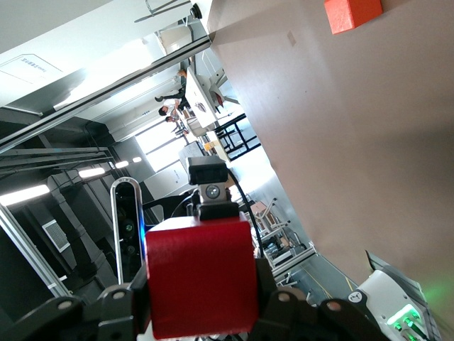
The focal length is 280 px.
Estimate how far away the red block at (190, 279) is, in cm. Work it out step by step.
Actual size: about 5.1 cm
Edges: (148, 284), (256, 273)
Size in pixels = sqrt((256 - 148)^2 + (284 - 273)^2) = 109 px
Depth = focal length * actual size / size in pixels = 280 * 5.1 / 109 = 13.1 cm
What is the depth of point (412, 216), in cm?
53.8
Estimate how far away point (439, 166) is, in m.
0.417
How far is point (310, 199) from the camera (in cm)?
107.6
